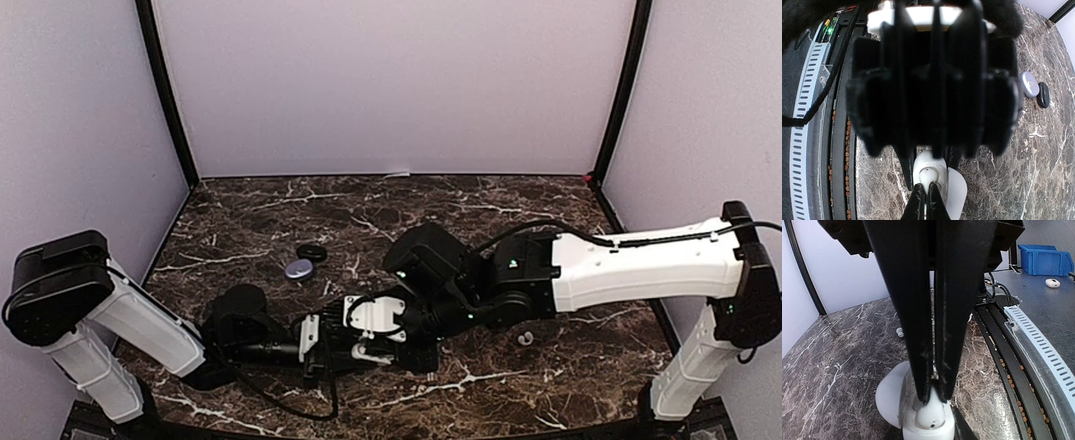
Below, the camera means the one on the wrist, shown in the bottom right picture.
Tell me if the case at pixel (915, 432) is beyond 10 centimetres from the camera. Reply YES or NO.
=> NO
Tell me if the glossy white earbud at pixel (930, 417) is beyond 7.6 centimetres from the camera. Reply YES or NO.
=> NO
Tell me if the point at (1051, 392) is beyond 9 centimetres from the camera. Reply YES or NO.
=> YES
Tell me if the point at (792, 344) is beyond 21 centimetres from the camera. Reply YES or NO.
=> YES
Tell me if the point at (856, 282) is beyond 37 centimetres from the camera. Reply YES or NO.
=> YES
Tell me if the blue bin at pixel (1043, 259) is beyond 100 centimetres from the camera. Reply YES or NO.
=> NO
